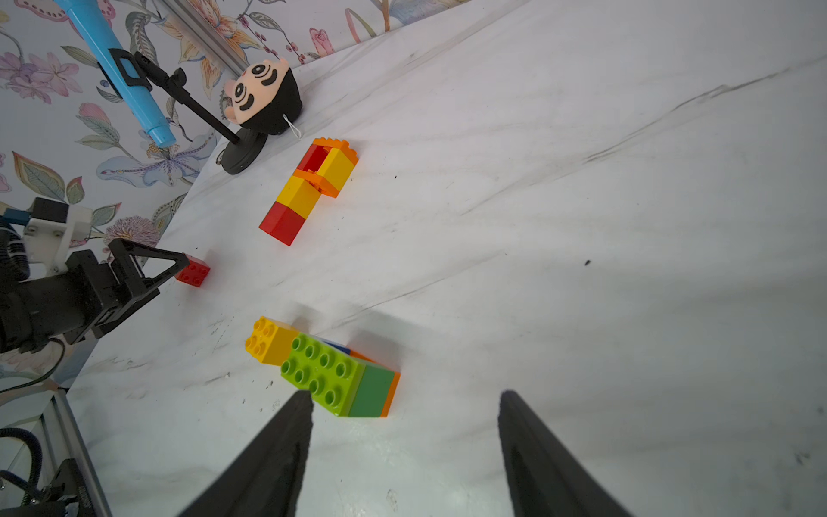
the green brick at column 317, row 369 forward distance from tips along the approach axis - 3.2 inches.
the yellow brick at column 300, row 194 lateral side relative to the gripper - Left.
the green brick at column 317, row 369 offset from gripper (L/R) - Left: 2.4 inches.
fingertip approach offset of the yellow brick at column 300, row 194 - 11.3 inches.
